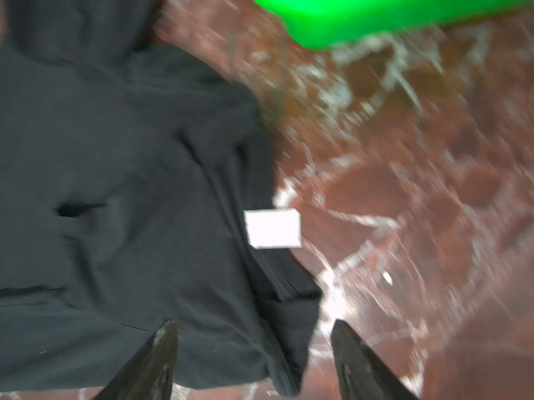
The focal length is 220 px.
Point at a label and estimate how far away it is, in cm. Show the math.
Position in the image: (274, 229)
Opposite edges: (246, 229), (300, 227)
Apparent size = √((300 - 246)² + (229 - 227)²) = 54 px
Physical size ≈ 5.2 cm
Depth = focal length · physical size / apparent size = 220 · 5.2 / 54 = 21.2 cm
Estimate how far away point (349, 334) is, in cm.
8.0
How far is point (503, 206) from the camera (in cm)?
18.5
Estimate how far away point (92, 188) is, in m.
0.242
